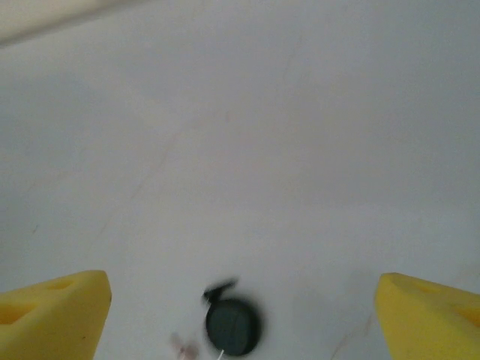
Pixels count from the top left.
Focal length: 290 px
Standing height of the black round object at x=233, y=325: 2.0 cm
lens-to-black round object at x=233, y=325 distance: 23.5 cm
